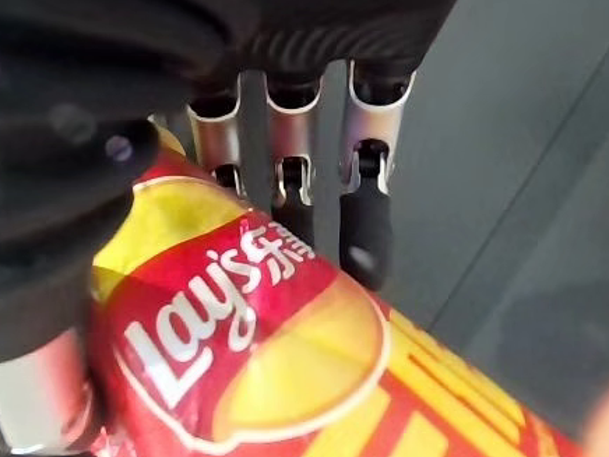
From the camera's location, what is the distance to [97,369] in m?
0.09

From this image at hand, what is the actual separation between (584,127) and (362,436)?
41.4 centimetres

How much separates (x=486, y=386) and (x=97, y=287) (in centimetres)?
8.7

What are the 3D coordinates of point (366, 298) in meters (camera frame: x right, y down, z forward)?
(0.014, 0.016, 0.102)

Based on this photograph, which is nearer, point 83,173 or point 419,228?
point 83,173

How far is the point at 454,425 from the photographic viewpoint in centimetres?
9.1

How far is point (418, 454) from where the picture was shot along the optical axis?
0.08 meters

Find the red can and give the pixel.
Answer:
(284, 410)

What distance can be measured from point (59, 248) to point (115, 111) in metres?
0.02

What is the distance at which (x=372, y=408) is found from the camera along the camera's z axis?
3.32 inches

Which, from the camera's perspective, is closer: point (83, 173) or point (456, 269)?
point (83, 173)

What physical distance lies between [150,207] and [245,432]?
2.13 inches

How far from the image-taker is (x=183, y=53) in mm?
63

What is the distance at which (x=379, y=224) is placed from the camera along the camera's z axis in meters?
0.14

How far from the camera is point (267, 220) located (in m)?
0.11

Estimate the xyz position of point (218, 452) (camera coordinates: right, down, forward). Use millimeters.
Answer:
(-15, 39, 78)

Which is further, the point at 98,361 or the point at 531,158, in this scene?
the point at 531,158

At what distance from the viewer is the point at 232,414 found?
0.260 ft
